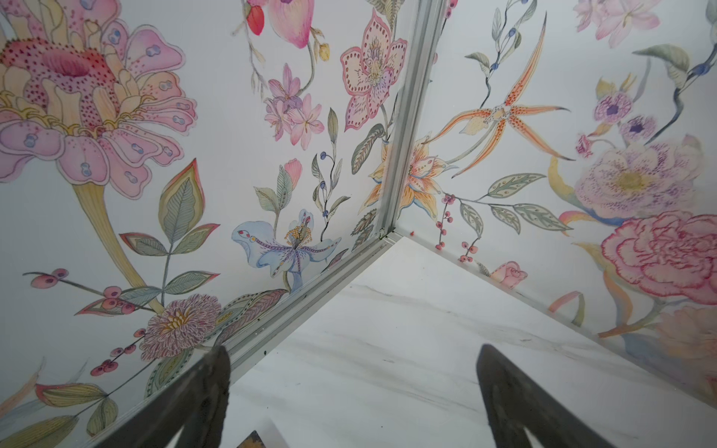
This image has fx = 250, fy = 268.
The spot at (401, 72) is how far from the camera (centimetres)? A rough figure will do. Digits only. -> 45
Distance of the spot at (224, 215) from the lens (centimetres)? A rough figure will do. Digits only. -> 31
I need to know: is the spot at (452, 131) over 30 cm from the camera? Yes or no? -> Yes.
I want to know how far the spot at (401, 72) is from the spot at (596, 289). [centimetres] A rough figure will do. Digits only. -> 48
